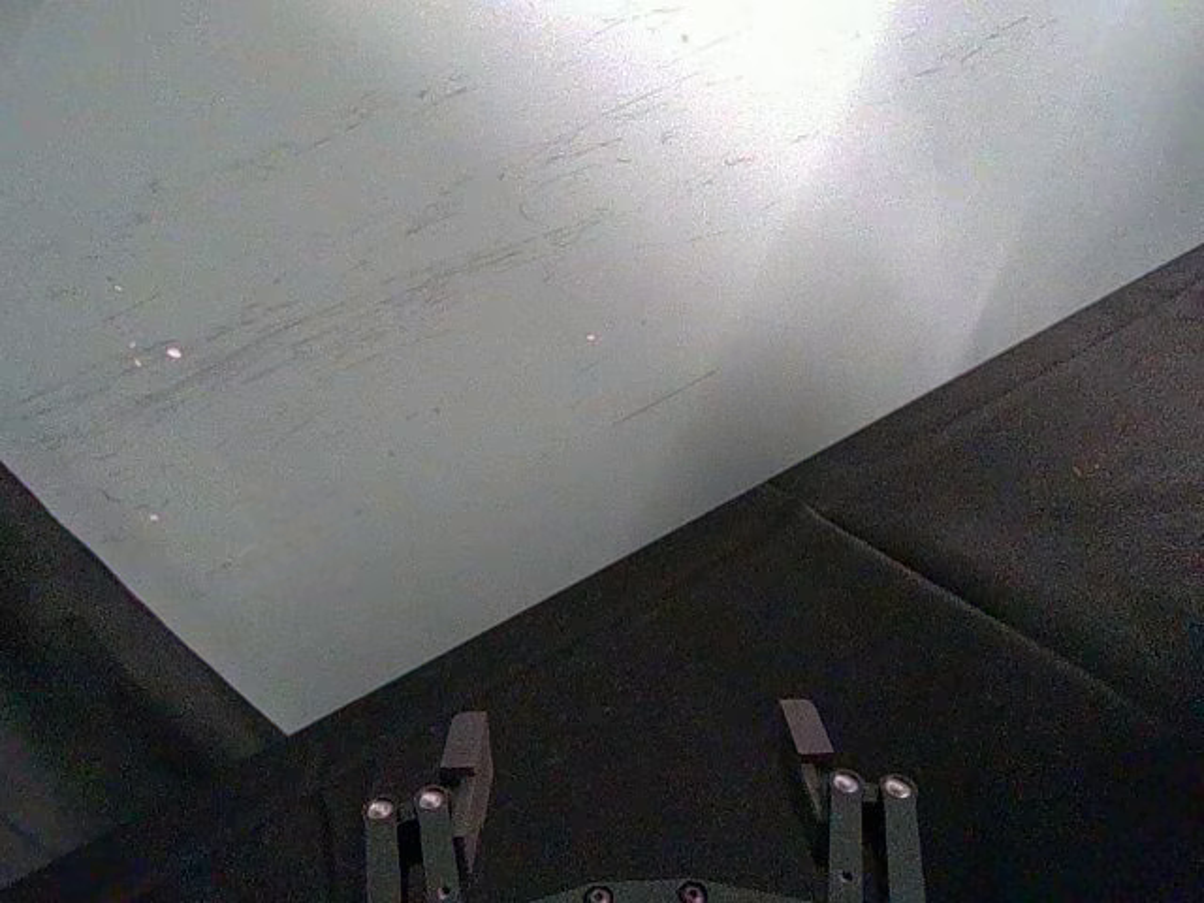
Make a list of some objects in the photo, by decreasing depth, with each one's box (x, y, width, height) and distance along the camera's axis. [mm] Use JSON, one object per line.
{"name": "black cloth", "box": [0, 467, 282, 419], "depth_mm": 542}
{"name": "black cloth", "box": [775, 250, 429, 486], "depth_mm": 354}
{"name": "black cloth", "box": [4, 489, 1200, 412], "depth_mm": 324}

